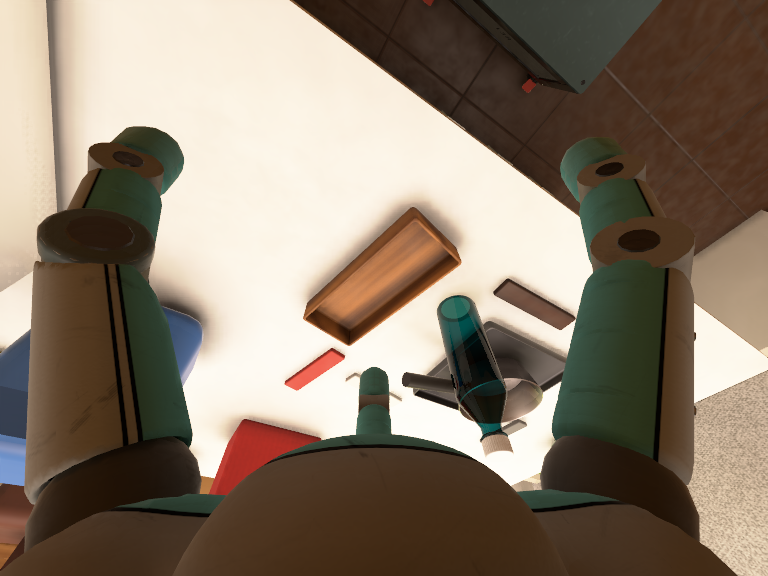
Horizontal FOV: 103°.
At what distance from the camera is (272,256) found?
41.1 centimetres

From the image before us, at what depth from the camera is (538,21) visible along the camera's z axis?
0.691 meters

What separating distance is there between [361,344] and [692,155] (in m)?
1.510

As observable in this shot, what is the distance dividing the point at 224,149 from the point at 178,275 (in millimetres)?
203

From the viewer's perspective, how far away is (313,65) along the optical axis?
282 mm

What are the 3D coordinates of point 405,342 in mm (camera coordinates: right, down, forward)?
(37, 94, 523)

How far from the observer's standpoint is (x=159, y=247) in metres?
0.399

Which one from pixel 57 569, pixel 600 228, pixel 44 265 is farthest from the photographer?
pixel 600 228

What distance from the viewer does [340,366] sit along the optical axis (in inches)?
22.09

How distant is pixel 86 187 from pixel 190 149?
29.2 cm

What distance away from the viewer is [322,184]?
1.152 feet

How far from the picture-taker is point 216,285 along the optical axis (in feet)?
1.442

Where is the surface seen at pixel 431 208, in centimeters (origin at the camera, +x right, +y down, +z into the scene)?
(5.8, -9.7, 37.2)

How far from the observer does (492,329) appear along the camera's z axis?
1.649 feet

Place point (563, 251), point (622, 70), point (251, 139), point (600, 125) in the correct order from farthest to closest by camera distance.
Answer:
point (600, 125), point (622, 70), point (563, 251), point (251, 139)

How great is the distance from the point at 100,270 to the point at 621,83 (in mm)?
1452

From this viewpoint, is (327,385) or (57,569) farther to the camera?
(327,385)

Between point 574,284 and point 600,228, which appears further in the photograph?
point 574,284

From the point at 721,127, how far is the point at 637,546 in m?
1.720

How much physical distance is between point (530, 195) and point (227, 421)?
0.732 meters

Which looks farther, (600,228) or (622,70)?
(622,70)

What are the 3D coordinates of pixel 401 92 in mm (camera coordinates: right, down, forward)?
(17, -191, 297)

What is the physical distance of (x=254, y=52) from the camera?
27.6 centimetres
